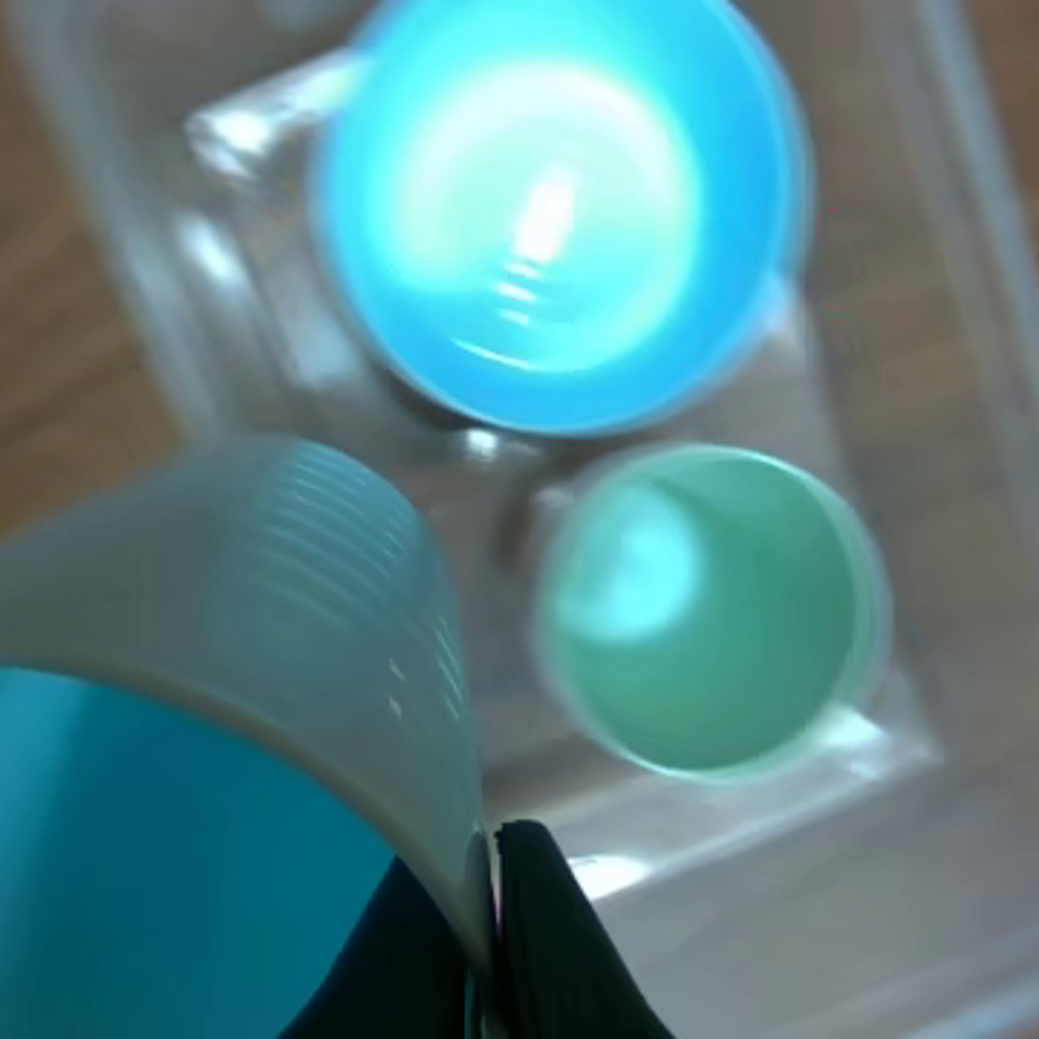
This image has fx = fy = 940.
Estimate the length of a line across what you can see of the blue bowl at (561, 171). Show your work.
True span ≈ 12.4 cm
Opposite edges: (316, 217), (809, 217)
Span in the image = 809 − 316 = 493 px
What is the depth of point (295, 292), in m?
0.295
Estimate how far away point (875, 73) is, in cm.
29.7
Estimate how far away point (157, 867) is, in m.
0.130
